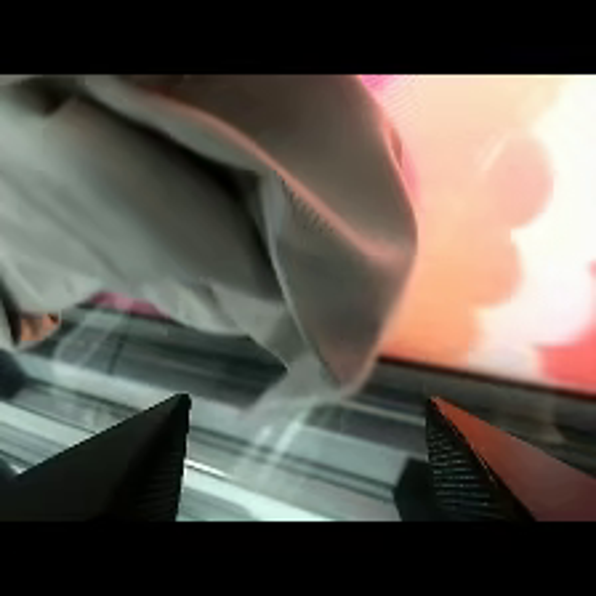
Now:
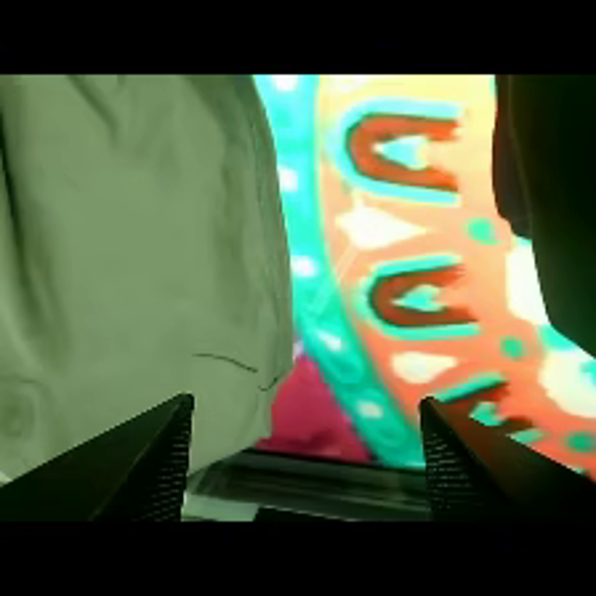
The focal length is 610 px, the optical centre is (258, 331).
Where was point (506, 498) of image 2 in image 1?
on the gripper
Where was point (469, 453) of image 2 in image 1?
on the gripper
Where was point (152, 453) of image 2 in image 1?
on the gripper
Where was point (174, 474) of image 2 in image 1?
on the gripper
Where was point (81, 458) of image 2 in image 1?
on the gripper
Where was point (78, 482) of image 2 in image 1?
on the gripper
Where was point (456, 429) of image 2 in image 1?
on the gripper
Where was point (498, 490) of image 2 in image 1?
on the gripper
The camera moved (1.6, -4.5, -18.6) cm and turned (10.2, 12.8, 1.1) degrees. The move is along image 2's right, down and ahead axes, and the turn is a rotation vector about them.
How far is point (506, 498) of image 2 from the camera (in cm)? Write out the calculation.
Same point in image 1: it moves with the camera, so can't triangulate
Depth: about 11.5 cm
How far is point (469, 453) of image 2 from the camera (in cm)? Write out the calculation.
Same point in image 1: it moves with the camera, so can't triangulate
Depth: about 12.9 cm
